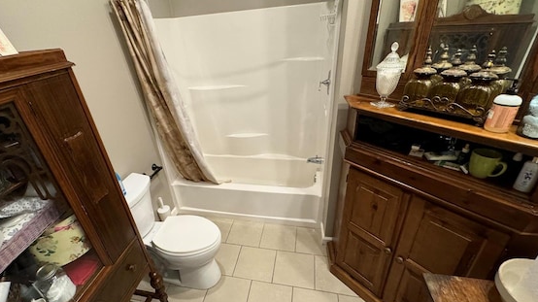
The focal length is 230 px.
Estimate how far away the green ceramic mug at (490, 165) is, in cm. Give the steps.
Edges: (467, 164), (507, 164)
Real size ≈ 14.1 cm
Apparent size = 507 − 467 = 40 px
Depth = focal length × real size ÷ apparent size = 230 × 14.1 ÷ 40 = 81.1 cm
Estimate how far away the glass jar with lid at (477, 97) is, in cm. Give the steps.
Edges: (491, 71), (466, 113)
Real size ≈ 17.5 cm
Apparent size = √((491 − 466)² + (113 − 71)²) = 49 px
Depth = focal length × real size ÷ apparent size = 230 × 17.5 ÷ 49 = 82.1 cm
